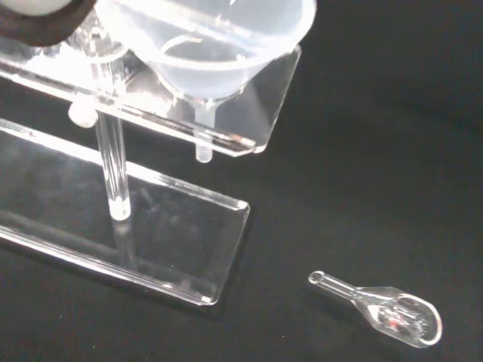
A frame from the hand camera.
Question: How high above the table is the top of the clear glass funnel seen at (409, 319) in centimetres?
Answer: 2.4

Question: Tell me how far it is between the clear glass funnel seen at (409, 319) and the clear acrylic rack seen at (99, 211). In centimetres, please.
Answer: 26.4

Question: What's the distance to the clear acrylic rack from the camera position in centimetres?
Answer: 38.3

